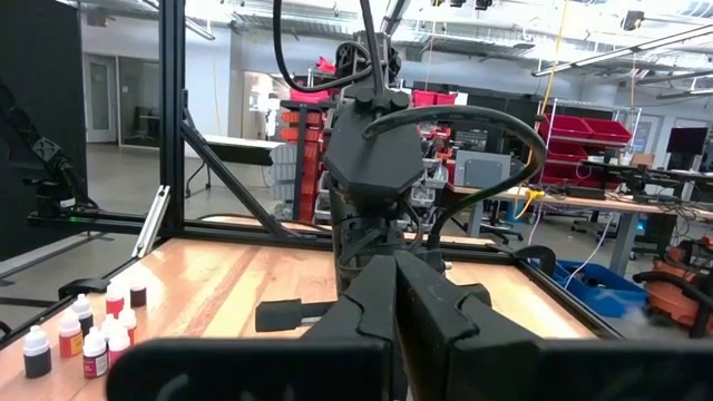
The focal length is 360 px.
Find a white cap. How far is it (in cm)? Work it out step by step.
Position in the image: (36, 339)
Edges: (36, 325), (36, 354)
Span in the image = 354 - 325 = 29 px
Real span ~ 2.9 cm
Distance = focal length * real span / span in the image = 360 * 2.9 / 29 = 36.0 cm
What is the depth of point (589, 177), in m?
3.634
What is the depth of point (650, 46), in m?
4.469
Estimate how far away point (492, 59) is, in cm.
473.2
